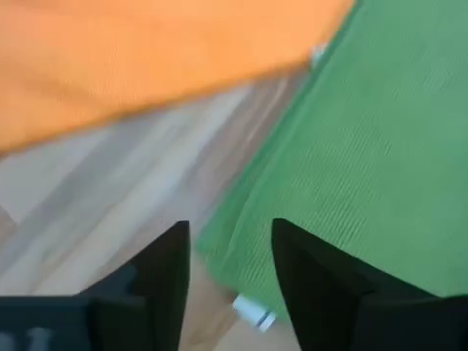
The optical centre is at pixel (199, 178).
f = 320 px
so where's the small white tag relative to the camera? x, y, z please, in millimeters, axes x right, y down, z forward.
(27, 68, 160)
